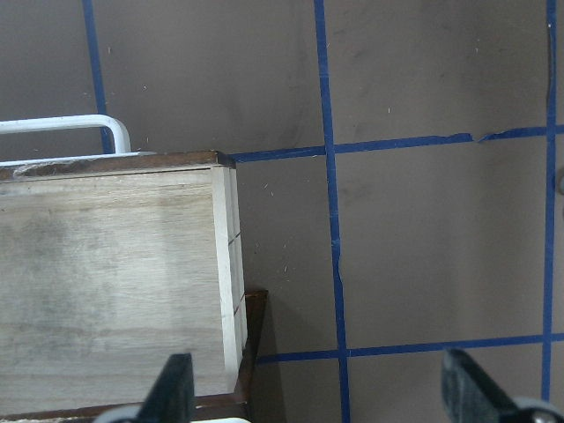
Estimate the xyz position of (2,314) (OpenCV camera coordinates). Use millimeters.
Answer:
(-241, 87, 349)

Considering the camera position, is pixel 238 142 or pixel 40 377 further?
pixel 238 142

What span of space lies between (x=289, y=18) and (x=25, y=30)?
279 millimetres

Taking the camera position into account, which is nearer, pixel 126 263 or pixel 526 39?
pixel 126 263

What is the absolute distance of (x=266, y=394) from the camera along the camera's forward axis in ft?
1.606

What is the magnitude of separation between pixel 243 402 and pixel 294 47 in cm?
34.1

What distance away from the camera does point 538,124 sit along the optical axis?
1.430 ft

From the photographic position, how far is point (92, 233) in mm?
343

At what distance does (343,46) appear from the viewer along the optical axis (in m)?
0.428

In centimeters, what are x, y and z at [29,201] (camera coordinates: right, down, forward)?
(-21.3, -1.0, 34.3)

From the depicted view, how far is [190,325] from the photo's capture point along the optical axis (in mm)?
346

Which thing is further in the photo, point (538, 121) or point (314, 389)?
point (314, 389)

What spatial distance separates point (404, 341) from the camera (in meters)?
0.477

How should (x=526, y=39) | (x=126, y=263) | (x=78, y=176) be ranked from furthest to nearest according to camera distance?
(x=526, y=39) → (x=126, y=263) → (x=78, y=176)

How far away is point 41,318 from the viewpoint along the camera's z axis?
35.0 centimetres

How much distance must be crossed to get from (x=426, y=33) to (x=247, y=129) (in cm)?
21.2

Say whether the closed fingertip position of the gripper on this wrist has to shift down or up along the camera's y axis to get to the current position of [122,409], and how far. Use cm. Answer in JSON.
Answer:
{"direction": "down", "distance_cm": 7.4}

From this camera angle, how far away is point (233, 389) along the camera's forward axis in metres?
0.286

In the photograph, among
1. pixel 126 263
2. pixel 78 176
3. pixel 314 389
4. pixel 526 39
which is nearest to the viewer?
pixel 78 176

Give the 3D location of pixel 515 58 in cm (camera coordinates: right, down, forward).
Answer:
(24.3, -16.2, 42.6)

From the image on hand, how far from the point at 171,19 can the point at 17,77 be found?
179 mm

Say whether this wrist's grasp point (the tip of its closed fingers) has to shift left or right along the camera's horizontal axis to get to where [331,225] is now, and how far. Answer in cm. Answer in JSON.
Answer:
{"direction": "right", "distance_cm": 4.2}

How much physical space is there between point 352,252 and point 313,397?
184mm

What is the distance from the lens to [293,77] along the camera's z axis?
43.4 cm

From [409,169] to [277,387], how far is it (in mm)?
296

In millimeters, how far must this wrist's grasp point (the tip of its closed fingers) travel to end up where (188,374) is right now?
50

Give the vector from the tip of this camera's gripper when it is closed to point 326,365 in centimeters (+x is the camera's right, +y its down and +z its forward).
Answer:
(3.9, 12.2, 32.3)
